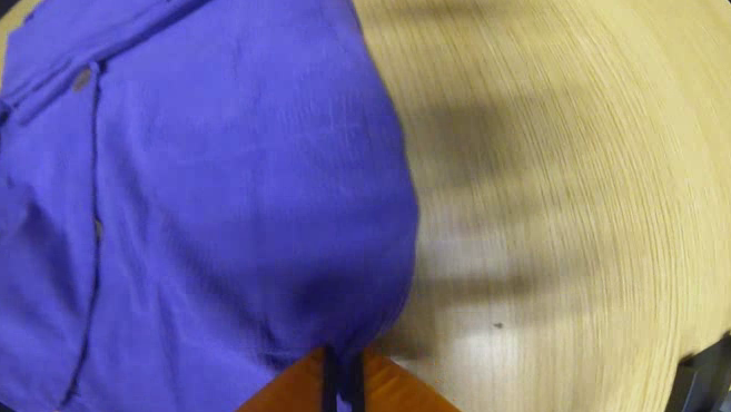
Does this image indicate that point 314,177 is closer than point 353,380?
No

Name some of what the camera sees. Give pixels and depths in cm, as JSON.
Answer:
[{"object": "worktop", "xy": [595, 129], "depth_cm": 15.7}]

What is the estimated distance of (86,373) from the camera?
16.4 cm

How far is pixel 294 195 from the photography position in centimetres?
16.3

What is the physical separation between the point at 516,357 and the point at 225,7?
0.288m

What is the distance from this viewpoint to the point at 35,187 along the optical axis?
0.615ft

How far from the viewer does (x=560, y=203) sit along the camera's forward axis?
0.156m

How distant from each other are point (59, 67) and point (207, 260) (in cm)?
24.3

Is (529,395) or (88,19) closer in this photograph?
(529,395)

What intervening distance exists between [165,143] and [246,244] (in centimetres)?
8.4

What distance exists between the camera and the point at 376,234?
0.527 ft

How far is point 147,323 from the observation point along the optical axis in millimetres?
165

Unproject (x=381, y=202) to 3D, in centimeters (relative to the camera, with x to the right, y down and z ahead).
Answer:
(0.7, -0.2, 16.2)

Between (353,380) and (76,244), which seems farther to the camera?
(76,244)

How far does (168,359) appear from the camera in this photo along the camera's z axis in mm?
161

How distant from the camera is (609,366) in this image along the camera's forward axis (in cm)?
14.1

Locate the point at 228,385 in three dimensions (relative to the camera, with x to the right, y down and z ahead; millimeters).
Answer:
(-69, 107, 155)

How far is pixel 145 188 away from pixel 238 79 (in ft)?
0.288
